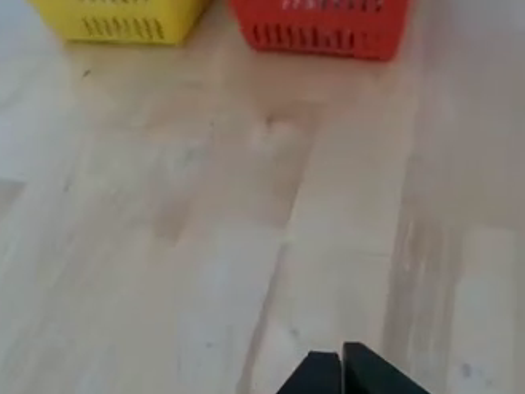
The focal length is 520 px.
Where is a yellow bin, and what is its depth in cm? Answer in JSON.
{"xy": [134, 10], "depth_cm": 30.1}
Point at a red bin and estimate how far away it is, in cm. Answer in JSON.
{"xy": [337, 16], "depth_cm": 26.7}
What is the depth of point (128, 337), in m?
0.21
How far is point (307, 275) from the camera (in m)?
0.21
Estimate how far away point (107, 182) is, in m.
0.26
